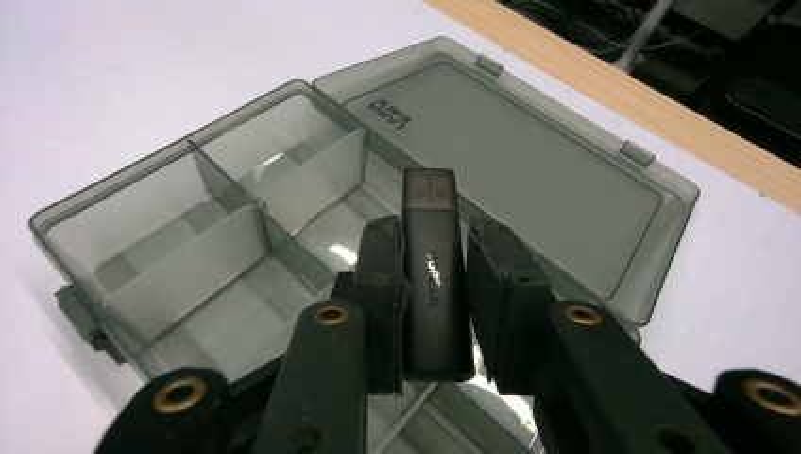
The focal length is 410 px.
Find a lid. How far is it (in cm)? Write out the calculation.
Location: (571, 184)
Edge pixels: (347, 68), (669, 262)
Size in the image = sqrt((669 - 347)^2 + (262 - 68)^2) = 376 px
True size: about 21.2 cm
Distance = focal length * true size / size in the image = 410 * 21.2 / 376 = 23.1 cm
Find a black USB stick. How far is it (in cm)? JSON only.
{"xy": [437, 345], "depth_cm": 8.4}
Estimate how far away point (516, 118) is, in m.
0.27
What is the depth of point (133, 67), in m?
0.26
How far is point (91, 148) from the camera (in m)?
0.22
